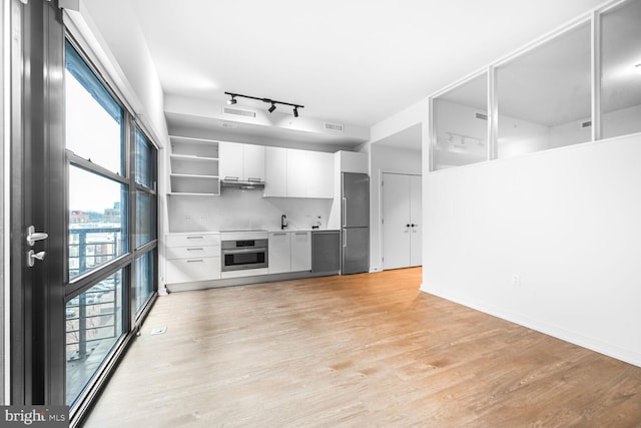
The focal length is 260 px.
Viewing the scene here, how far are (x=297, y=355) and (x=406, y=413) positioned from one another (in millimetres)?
963

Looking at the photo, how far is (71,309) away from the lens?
1.53 m

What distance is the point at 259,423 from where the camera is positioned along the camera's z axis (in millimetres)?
1479

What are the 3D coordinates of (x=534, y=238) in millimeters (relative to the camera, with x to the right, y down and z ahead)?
(2249, 253, 2787)

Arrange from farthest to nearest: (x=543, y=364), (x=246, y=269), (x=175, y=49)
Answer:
(x=246, y=269)
(x=175, y=49)
(x=543, y=364)

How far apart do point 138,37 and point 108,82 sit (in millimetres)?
816

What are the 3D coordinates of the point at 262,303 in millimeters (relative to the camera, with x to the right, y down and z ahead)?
(-779, 1206, 3584)

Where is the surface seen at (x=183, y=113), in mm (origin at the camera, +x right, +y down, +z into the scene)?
(-2088, -1530, 4047)

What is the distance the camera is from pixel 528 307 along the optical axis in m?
2.83

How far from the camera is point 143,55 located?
104 inches

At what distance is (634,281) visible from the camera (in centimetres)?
213

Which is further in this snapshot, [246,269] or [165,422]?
[246,269]

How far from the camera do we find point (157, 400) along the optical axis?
5.52 feet

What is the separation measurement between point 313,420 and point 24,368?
1357mm

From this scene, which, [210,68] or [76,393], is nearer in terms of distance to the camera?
[76,393]

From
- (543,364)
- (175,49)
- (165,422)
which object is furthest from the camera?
(175,49)

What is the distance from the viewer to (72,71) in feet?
5.11

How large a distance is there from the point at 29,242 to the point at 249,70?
2.99 m

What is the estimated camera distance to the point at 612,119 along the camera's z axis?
238 centimetres

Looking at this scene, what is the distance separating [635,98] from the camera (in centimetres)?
233

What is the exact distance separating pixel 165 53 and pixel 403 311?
409cm

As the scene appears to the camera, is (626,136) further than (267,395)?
Yes

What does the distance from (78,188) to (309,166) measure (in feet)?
12.9
